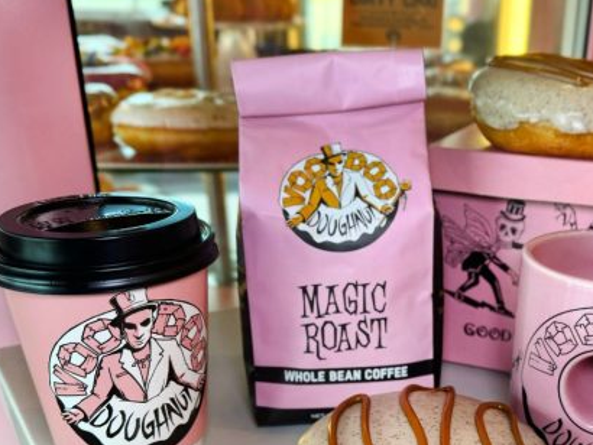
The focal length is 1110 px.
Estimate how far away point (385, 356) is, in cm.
53.4
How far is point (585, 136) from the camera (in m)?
0.543
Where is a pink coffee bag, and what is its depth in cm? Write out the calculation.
Pixel: (334, 230)
Opposite edges: (329, 409), (334, 54)
Apparent size = √((334 − 329)² + (409 − 54)²) = 355 px
True size ≈ 16.6 cm
Distance = focal length × true size ÷ apparent size = 1110 × 16.6 ÷ 355 = 51.9 cm
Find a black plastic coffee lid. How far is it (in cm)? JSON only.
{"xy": [96, 244], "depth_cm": 43.0}
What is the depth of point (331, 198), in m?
0.512
